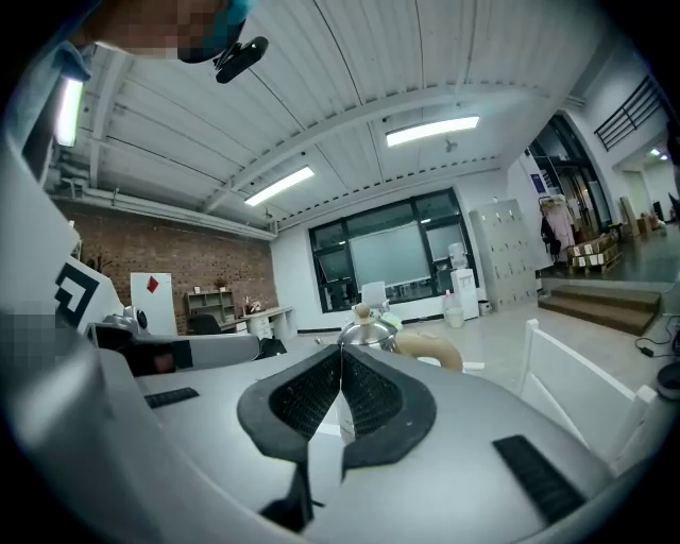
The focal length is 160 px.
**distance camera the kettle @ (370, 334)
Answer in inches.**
8.4 inches

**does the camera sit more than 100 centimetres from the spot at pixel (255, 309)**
Yep

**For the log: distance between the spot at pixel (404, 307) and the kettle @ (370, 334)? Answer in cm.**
323.8 centimetres

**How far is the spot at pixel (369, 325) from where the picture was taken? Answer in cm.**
22.6 centimetres

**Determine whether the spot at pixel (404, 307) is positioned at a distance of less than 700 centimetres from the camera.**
Yep

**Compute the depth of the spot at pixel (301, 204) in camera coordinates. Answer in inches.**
133.9 inches

